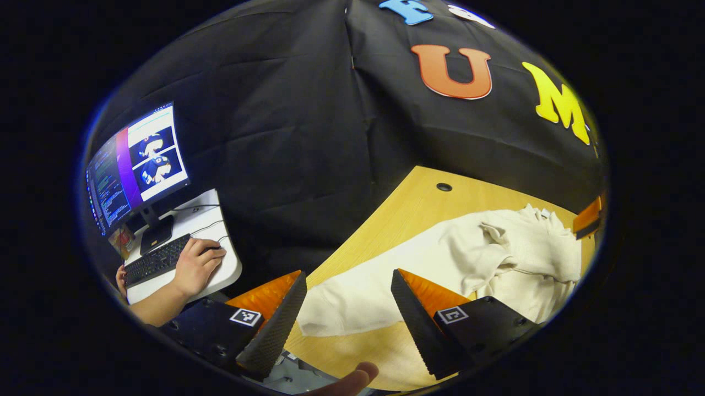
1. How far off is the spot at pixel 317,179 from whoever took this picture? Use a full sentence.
From the viewpoint of this photo, the spot at pixel 317,179 is 0.761 m away.
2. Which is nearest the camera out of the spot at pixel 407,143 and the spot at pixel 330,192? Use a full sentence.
The nearer to the camera, of the spot at pixel 407,143 and the spot at pixel 330,192, is the spot at pixel 407,143.
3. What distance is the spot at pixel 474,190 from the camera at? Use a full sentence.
The scene depth at the spot at pixel 474,190 is 0.479 m.
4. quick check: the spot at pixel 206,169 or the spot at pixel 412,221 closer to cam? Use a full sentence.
Depth-wise, of the spot at pixel 206,169 and the spot at pixel 412,221, the nearer is the spot at pixel 412,221.
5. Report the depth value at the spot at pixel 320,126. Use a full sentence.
The distance between the lens and the spot at pixel 320,126 is 0.635 m.
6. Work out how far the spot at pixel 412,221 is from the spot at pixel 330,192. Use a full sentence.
The spot at pixel 412,221 and the spot at pixel 330,192 sit about 0.504 m from each other.
